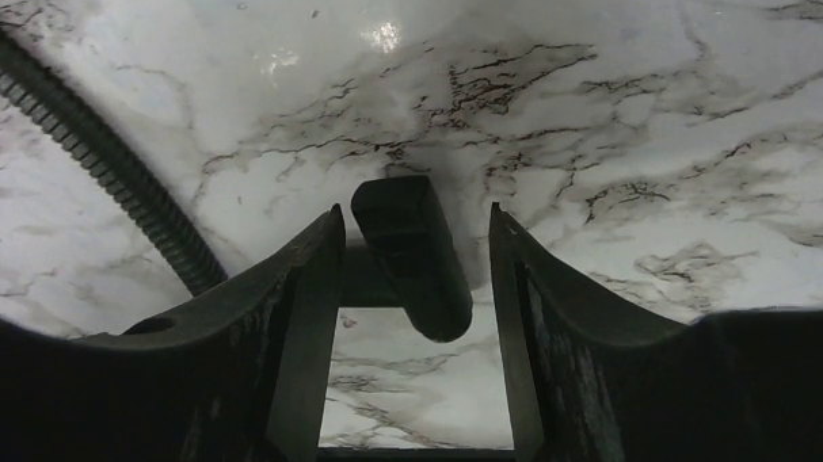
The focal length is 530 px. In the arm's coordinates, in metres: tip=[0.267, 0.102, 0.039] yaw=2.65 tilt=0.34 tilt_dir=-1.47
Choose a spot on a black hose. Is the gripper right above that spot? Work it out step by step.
Black hose: pixel (31, 88)
Where the gripper would land: (419, 212)
Gap right in the picture: about -0.127 m
Gap up in the picture: about 0.025 m
Picture right, in the arm's axes = (cos(yaw), sin(yaw)) = (cos(2.65), sin(2.65)) = (-0.882, 0.472)
Picture up, in the arm's axes = (-sin(yaw), cos(yaw)) = (-0.472, -0.882)
Move = gap right * picture right + gap up * picture up = -0.127 * (-0.882, 0.472) + 0.025 * (-0.472, -0.882) = (0.100, -0.082) m
Goal = tip + move = (0.267, 0.102) + (0.100, -0.082) = (0.367, 0.020) m
Length of the move = sqrt(0.100^2 + (-0.082)^2) = 0.129 m
Lined up (within 0.02 m)? 0.129 >= 0.02, so no
